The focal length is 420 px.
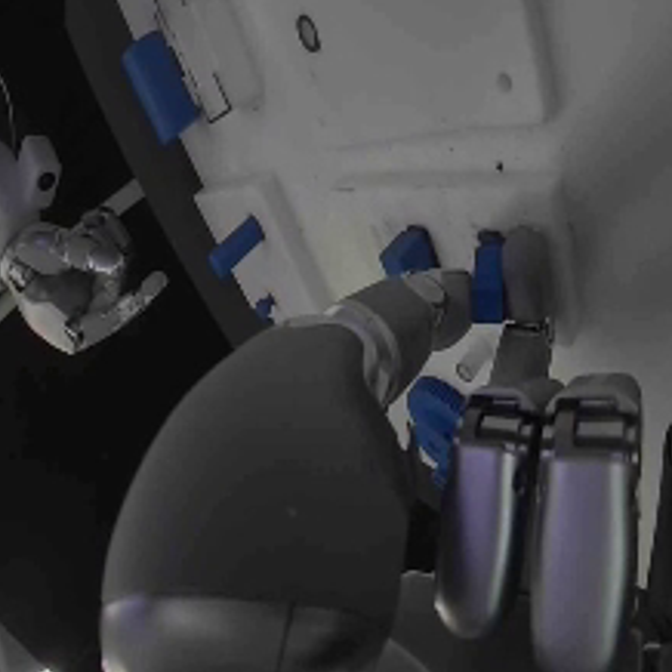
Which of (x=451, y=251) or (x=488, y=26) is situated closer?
(x=488, y=26)

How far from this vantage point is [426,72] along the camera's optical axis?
0.118 meters

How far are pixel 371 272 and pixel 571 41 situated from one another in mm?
142

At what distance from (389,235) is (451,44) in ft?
0.268

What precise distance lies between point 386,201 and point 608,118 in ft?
0.309

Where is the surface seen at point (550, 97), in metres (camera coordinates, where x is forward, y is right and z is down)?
(0.095, 0.055, -0.052)

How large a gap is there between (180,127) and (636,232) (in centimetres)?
28.9

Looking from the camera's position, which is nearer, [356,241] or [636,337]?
[636,337]

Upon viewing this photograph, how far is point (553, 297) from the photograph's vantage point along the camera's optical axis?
0.123m

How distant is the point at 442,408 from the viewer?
0.223m

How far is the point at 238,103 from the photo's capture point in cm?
20.8

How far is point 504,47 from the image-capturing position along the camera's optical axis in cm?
9.4

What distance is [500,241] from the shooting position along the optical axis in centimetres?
12.9

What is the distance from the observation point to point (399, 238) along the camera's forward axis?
6.50 inches

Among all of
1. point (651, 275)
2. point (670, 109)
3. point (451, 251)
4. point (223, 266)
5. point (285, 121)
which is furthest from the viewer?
point (223, 266)

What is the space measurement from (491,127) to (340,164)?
9.5 centimetres

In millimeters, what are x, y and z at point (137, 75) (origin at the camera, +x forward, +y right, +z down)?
(263, -145, -143)

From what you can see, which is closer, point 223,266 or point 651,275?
point 651,275

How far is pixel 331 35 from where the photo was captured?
0.141 metres

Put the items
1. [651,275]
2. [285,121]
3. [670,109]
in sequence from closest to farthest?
[670,109] < [651,275] < [285,121]

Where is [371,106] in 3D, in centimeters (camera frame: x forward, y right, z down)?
(14.7, 1.1, -6.8)

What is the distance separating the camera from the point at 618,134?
0.292ft

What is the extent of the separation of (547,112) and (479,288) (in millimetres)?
48
